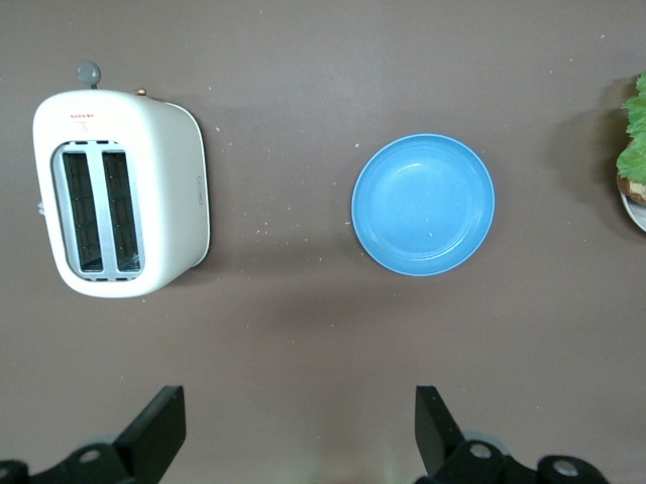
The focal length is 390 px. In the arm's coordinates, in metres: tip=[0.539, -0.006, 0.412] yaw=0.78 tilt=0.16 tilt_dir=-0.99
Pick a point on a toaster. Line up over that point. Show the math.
Toaster: pixel (122, 166)
Spot straight below the gripper: (328, 218)
Offset right in the picture ≈ -0.227 m
Offset up in the picture ≈ 0.084 m
Picture right, in the arm's axes = (cos(yaw), sin(yaw)) = (cos(0.78), sin(0.78)) = (0.711, 0.703)
Picture up, in the arm's axes = (-sin(yaw), cos(yaw)) = (-0.703, 0.711)
Move = offset right * picture right + offset up * picture up = -0.227 * (0.711, 0.703) + 0.084 * (-0.703, 0.711) = (-0.220, -0.100) m
New position = tip + move = (0.539, -0.006) + (-0.220, -0.100) = (0.319, -0.106) m
Length of the move = sqrt((-0.220)^2 + (-0.100)^2) = 0.242 m
Already lined up (within 0.02 m)? 0.242 >= 0.02, so no
